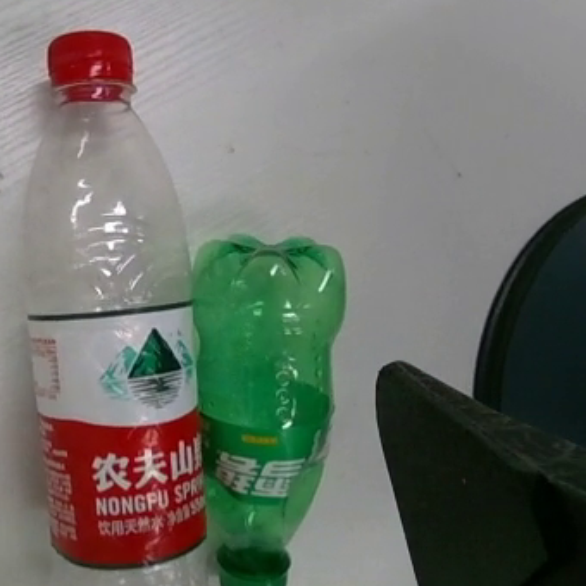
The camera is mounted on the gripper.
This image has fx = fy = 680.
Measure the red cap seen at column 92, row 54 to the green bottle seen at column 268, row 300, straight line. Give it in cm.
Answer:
11.0cm
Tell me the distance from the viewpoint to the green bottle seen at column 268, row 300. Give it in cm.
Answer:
25.2cm
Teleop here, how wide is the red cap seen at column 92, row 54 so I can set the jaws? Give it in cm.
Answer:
1.7cm
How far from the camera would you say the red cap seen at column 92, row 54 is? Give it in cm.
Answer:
24.2cm
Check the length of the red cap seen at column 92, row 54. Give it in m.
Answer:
0.030m
